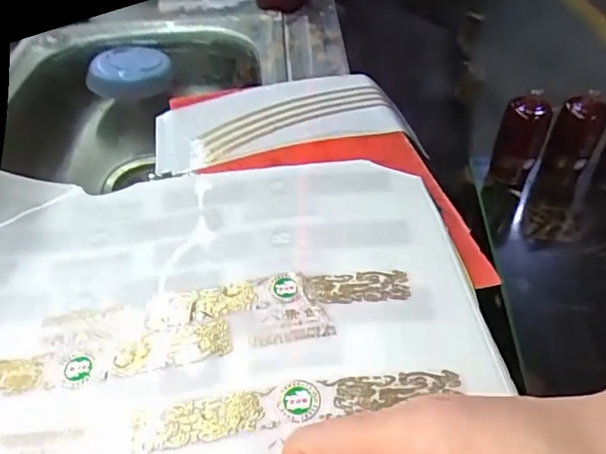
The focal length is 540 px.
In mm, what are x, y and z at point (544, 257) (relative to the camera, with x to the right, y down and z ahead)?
(439, 55, 984)

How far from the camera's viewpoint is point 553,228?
1.064 meters

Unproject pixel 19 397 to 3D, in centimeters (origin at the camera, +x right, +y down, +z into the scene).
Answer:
(-17.0, 10.2, 32.4)

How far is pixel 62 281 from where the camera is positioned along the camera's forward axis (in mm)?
395

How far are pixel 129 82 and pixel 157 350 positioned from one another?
438 mm

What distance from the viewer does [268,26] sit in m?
0.709

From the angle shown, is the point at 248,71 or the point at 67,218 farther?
the point at 248,71

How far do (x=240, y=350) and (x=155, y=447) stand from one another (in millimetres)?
74

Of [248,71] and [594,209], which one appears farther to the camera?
[594,209]

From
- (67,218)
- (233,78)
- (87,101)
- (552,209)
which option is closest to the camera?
(67,218)

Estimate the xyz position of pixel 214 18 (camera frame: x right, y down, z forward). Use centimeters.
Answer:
(-12.3, -29.0, 75.1)

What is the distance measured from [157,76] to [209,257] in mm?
386

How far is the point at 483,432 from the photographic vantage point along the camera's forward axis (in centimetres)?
16.5

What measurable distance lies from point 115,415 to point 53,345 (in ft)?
0.232

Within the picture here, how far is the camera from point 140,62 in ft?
2.296

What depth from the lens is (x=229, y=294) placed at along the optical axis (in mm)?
371

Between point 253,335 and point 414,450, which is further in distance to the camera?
point 253,335

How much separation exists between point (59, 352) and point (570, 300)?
81.3 cm

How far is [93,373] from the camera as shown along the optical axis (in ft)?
1.099

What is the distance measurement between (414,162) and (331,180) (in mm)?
80

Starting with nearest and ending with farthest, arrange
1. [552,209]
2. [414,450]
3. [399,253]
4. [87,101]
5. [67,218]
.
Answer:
[414,450]
[399,253]
[67,218]
[87,101]
[552,209]

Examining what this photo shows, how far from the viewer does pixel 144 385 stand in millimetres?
327

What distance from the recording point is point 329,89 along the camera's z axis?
57.5cm
